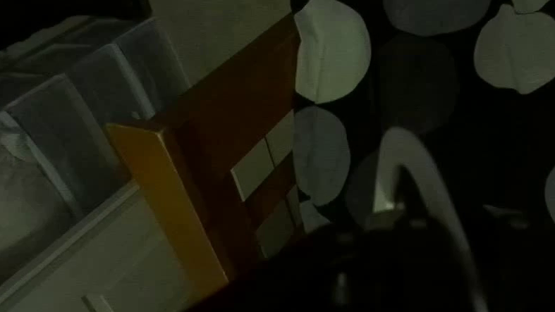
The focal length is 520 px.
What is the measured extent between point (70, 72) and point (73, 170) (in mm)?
283

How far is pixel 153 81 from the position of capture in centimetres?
175.3

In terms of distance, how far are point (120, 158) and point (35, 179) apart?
0.26 m

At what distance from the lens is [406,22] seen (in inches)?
20.10

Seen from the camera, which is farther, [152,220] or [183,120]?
[152,220]

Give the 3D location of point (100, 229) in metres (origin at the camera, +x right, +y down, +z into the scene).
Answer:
(-0.436, 0.183, 1.344)

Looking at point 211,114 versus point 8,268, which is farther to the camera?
point 8,268

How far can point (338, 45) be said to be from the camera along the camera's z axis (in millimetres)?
519

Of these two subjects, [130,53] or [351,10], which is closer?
[351,10]

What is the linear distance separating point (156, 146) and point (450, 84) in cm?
27.4

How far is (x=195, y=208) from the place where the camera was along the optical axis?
0.44 meters

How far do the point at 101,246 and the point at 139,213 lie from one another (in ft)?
0.41

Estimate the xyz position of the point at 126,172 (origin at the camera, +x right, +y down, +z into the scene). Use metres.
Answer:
(-0.465, 0.051, 1.667)

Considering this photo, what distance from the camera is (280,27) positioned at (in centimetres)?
56.5

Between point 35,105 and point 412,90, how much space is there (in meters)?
1.25

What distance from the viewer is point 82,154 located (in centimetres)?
155.9

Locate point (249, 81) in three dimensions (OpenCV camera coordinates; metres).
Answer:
(-0.026, -0.072, 0.502)

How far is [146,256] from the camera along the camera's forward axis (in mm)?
1448

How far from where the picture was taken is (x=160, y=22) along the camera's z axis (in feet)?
5.76

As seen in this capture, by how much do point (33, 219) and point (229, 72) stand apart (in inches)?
45.66

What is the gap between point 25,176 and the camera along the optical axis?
144.1cm
